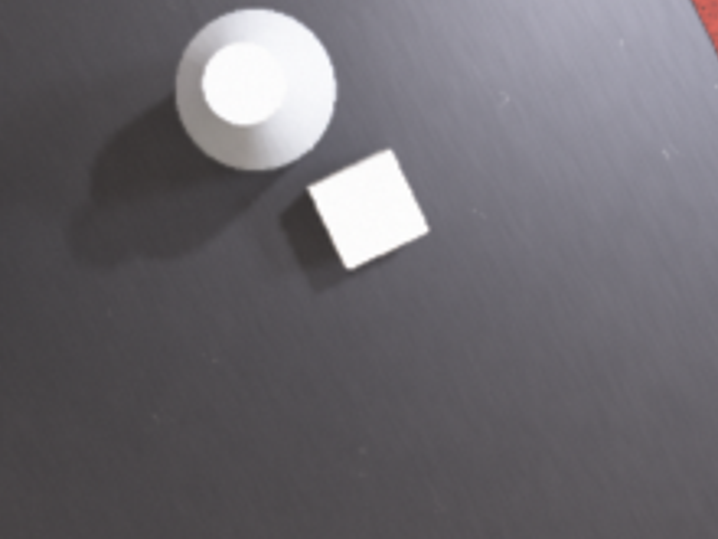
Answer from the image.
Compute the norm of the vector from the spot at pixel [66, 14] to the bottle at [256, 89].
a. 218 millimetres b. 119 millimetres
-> a
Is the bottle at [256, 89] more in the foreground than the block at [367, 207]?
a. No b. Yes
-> b
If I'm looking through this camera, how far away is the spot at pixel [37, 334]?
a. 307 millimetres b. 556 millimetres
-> b
